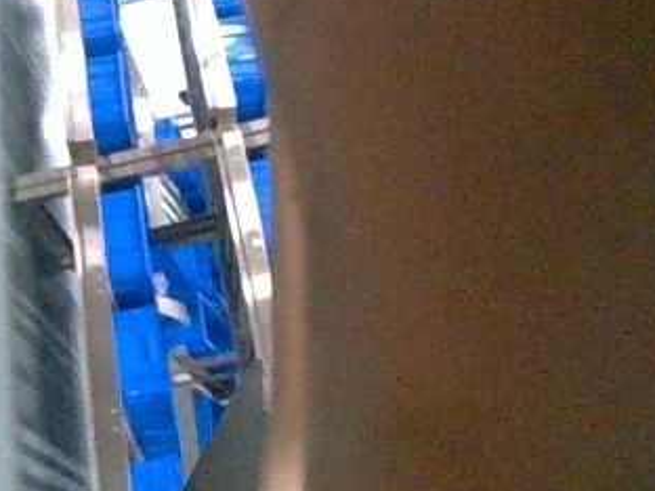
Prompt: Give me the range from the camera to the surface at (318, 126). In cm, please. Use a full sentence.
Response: From the lens, the surface at (318, 126) is about 5.3 cm away.

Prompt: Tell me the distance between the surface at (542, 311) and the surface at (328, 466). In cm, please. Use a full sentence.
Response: The vector from the surface at (542, 311) to the surface at (328, 466) has a length of 2.2 cm.

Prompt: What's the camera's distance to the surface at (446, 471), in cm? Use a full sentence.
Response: The surface at (446, 471) lies at roughly 5.4 cm from the camera.

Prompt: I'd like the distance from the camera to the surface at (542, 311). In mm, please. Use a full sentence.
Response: The surface at (542, 311) lies at roughly 48 mm from the camera.

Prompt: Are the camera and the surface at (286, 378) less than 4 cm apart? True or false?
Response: False.

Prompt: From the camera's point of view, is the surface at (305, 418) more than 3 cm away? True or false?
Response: True.

